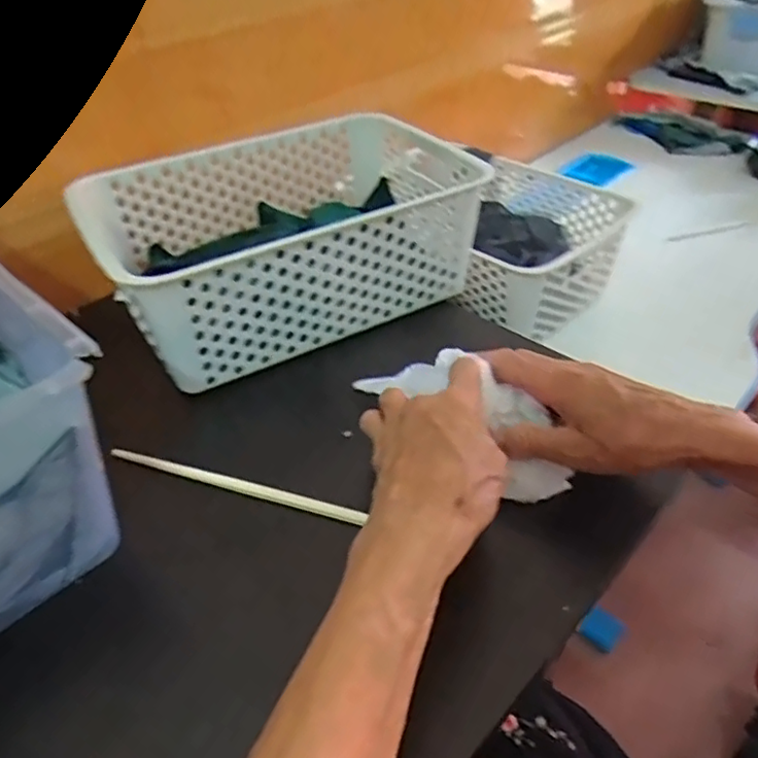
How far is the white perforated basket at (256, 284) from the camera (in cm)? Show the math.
Edge pixels: (117, 293), (493, 167)
True span ≈ 34.8 cm
Apparent span = √((493 - 117)² + (293 - 167)²) = 397 px
Focal length ≈ 630 px
Distance from the camera = focal length · true span / apparent span = 630 · 34.8 / 397 = 55.2 cm
